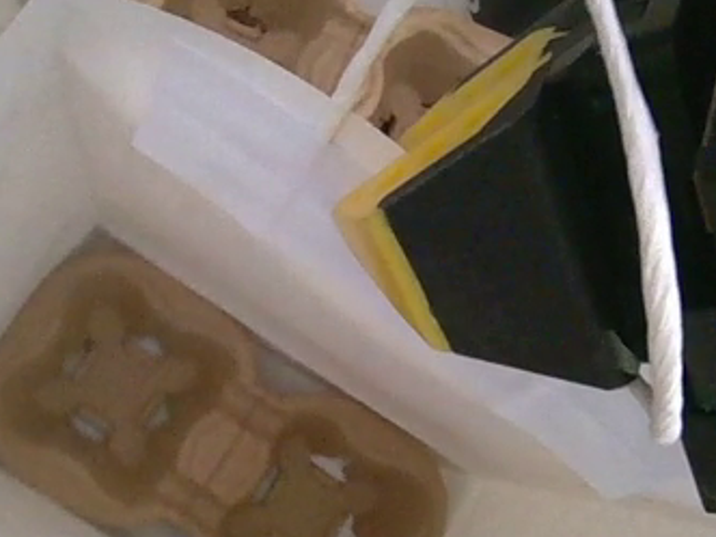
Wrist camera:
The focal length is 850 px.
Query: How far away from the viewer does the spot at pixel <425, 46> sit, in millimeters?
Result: 411 mm
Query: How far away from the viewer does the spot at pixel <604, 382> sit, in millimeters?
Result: 158 mm
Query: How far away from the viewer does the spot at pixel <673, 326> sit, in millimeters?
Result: 119 mm
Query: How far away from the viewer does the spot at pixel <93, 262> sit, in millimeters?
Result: 371 mm
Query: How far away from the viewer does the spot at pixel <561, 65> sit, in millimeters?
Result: 138 mm
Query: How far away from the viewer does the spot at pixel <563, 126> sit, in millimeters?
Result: 137 mm
